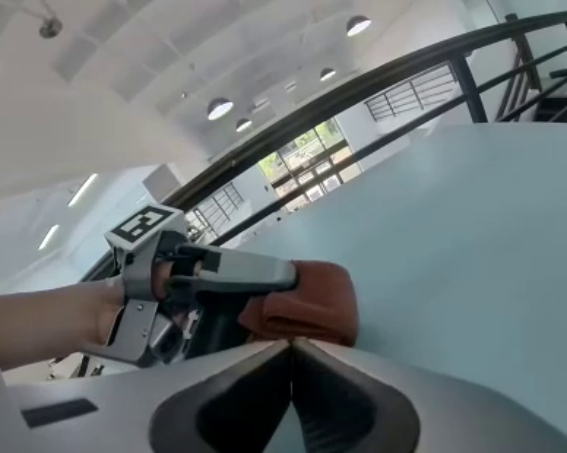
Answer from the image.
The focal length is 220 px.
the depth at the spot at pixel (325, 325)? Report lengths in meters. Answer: Around 0.143 m.
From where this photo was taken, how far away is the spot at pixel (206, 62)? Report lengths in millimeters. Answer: 3779 mm from the camera.
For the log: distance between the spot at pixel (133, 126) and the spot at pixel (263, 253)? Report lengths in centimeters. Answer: 456.5 cm or so.
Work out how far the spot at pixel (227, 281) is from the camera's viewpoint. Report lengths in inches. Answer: I'd estimate 6.2 in.
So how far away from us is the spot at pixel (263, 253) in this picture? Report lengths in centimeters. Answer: 51.8 cm.
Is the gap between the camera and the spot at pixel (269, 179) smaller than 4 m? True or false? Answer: False
